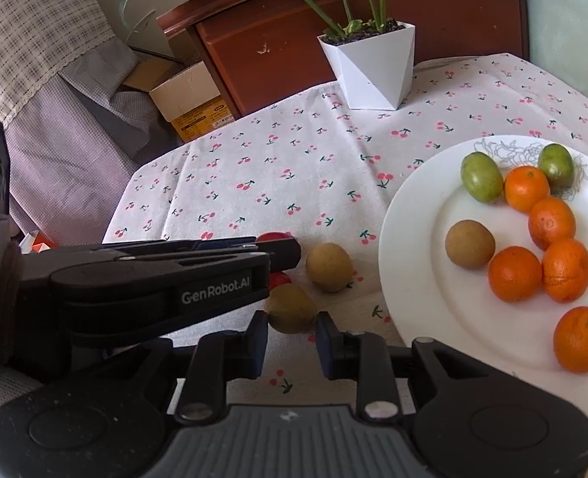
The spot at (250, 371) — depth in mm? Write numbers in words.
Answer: ninety-two millimetres
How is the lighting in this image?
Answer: Fairly bright and even
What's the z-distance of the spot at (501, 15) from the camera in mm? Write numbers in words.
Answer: two hundred seventy-four millimetres
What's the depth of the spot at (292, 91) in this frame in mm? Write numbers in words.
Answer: three hundred seventy-four millimetres
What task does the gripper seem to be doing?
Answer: It seems to be picking up or placing a small round brown fruit beside the plate.
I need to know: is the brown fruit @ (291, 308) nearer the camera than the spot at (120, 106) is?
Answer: yes
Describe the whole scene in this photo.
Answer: A black gripper reaches over a table covered with a white cloth that has a small red floral pattern. Small brown, red, orange and green fruit-like items are on the cloth and on a white plate to the right. A white pot with a green plant stands at the back, and there is a cardboard box in the background on the left.
